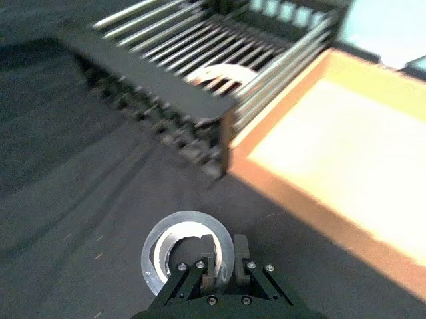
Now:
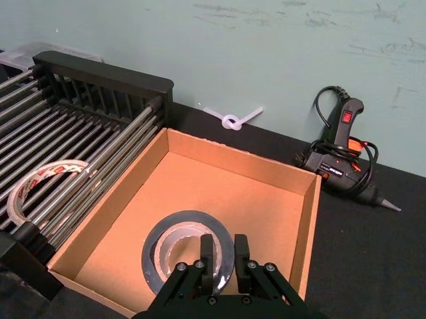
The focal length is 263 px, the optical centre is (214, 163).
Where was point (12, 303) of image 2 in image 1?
[186, 174]
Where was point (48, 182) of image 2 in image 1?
[208, 84]
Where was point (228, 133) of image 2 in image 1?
hidden
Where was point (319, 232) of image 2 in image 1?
out of view
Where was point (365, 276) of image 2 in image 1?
out of view
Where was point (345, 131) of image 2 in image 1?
out of view
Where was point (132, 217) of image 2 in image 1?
[287, 130]
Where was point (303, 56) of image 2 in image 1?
out of view
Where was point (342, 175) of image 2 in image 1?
out of view
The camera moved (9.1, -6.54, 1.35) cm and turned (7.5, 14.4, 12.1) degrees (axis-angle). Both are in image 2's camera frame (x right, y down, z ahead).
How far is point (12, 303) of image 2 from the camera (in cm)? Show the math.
In image 1: (186, 174)
Lens distortion: small
Without the rotation = (186, 174) rotated by (-7.5, -14.4, -12.1) degrees = (122, 224)
Disparity in x = 122 − 12 = 110 px
Pixels from centre = 122 − 214 = -92 px
Depth = (focal length × move right − pixels from centre × move ahead) / disparity = (263 × 9.1 − (-92) × 1.35) / 110 = (2393.3 − (-124.2)) / 110 = 2517.5 / 110 = 22.9 cm
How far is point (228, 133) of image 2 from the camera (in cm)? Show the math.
In image 1: hidden, so can't triangulate
Depth by eye ≈ 39.8 cm
